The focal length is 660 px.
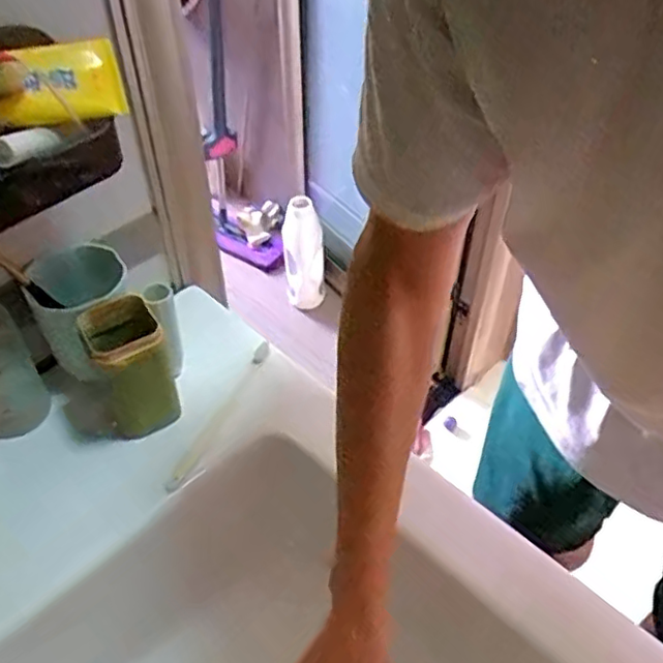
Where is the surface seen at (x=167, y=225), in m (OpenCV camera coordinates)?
(-0.159, -0.102, 0.636)

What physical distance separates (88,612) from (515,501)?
16.96 inches

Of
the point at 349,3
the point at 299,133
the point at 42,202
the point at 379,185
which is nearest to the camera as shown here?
the point at 379,185

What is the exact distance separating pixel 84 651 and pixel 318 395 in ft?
0.933

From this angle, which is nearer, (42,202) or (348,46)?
(42,202)

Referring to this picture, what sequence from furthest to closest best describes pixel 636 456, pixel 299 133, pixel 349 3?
pixel 299 133, pixel 349 3, pixel 636 456

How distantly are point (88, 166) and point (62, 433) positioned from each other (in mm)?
259

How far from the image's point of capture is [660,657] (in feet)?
2.149

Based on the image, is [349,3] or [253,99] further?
[253,99]

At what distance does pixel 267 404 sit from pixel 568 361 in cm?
25.8

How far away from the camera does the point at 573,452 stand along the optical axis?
1.699ft

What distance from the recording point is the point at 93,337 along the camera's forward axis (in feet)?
1.699

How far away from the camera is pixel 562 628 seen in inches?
27.18

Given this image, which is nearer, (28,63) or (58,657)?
(28,63)

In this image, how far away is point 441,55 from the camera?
27.6cm

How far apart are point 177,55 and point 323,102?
0.915 meters

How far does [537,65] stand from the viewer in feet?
0.858

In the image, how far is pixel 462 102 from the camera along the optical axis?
0.287 meters

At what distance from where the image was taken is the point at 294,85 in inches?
54.91

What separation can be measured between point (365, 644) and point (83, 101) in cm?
38.6

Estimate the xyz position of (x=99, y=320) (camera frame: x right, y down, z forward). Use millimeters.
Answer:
(-181, -9, 515)

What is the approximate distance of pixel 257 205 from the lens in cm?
177.8

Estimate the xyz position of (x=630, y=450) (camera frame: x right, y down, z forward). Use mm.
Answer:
(214, 85, 470)
